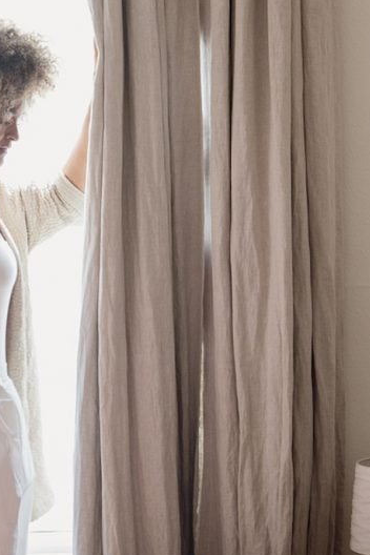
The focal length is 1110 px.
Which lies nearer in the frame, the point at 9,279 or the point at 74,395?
the point at 9,279

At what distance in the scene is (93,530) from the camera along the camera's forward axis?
254 cm

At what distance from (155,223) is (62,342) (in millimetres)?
517

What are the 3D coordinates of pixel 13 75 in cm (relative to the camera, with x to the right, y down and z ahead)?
(-37, -43, 234)

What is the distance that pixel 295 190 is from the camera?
2559mm

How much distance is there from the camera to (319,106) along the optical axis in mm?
2575

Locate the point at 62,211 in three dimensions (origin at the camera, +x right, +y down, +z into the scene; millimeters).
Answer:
(-290, -155, 2627)

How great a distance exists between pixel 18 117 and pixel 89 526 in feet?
3.01

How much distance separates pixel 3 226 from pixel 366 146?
3.00 feet

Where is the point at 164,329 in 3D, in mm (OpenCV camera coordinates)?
(-47, 115, 2517)

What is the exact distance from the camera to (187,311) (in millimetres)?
2591

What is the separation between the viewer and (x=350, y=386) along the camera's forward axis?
2.77m

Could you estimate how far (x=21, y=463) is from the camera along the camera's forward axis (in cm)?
229

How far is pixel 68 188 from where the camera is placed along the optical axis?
8.59ft

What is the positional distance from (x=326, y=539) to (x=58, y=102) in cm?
122

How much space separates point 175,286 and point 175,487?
443 mm

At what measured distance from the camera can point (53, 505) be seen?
263 cm

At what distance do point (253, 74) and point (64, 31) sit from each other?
54 cm

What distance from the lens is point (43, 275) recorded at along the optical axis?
2.84m
